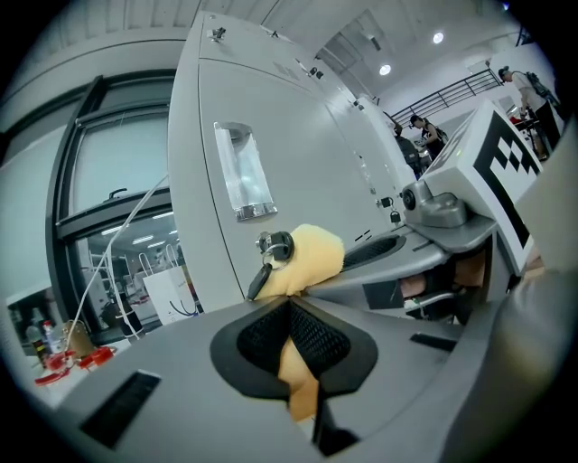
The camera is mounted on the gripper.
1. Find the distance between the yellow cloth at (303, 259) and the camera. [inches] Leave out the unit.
3.5
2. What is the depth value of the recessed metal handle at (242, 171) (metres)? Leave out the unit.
0.126
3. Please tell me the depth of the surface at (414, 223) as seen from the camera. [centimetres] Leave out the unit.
9.0
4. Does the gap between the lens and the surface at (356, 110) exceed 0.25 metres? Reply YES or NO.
YES
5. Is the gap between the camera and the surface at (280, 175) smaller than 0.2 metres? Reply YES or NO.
YES
